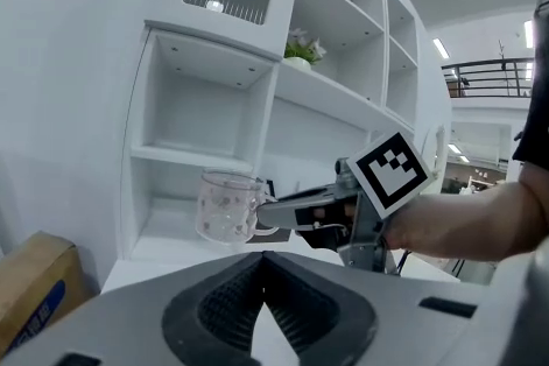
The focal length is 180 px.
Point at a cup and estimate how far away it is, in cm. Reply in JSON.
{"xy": [226, 205], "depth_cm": 20.5}
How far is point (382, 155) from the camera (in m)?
0.139
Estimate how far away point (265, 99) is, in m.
0.384
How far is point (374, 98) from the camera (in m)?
0.531
